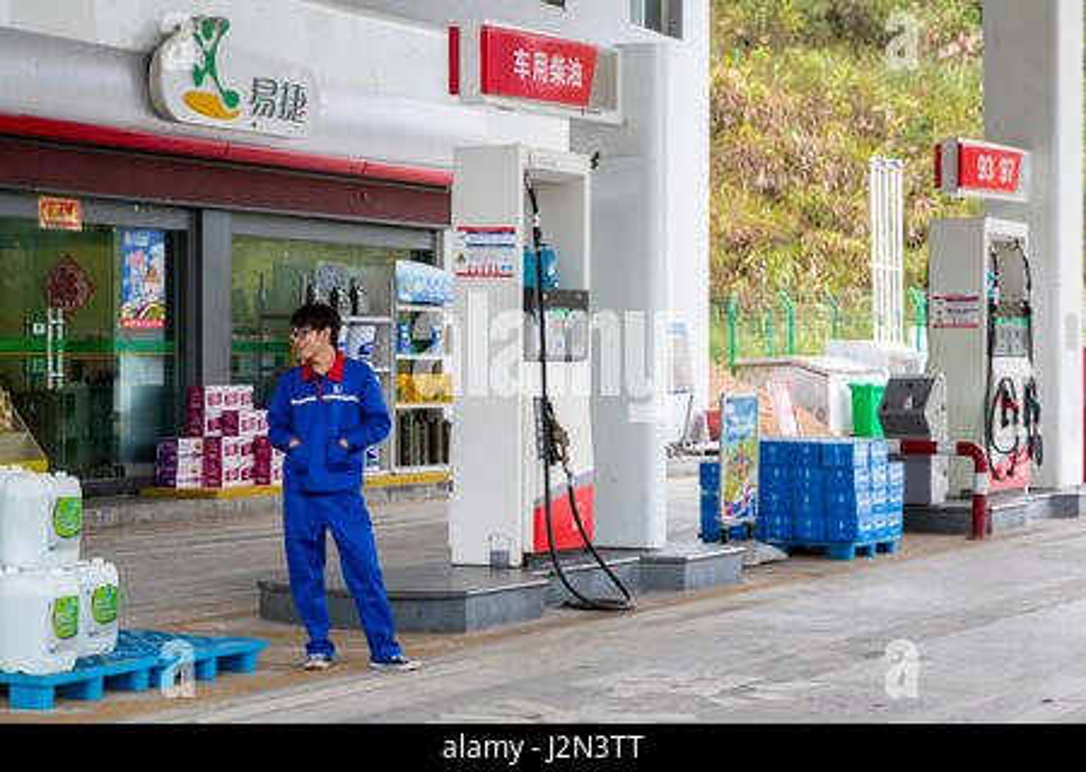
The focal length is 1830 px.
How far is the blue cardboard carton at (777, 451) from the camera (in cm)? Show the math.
Edge pixels: (759, 451), (791, 451)
Real span ≈ 26.1 cm
Span in pixels = 791 − 759 = 32 px
Depth = focal length × real span / span in pixels = 1830 × 26.1 / 32 = 1492.6 cm
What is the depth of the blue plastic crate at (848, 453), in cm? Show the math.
Edge pixels: (821, 453), (869, 453)
Real span ≈ 37.2 cm
Span in pixels = 869 − 821 = 48 px
Depth = focal length × real span / span in pixels = 1830 × 37.2 / 48 = 1418.2 cm
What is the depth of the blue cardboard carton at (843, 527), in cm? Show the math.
Edge pixels: (826, 527), (857, 527)
Real span ≈ 25.1 cm
Span in pixels = 857 − 826 = 31 px
Depth = focal length × real span / span in pixels = 1830 × 25.1 / 31 = 1481.7 cm
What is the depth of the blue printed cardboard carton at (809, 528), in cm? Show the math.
Edge pixels: (793, 528), (825, 528)
Real span ≈ 25.5 cm
Span in pixels = 825 − 793 = 32 px
Depth = focal length × real span / span in pixels = 1830 × 25.5 / 32 = 1458.3 cm
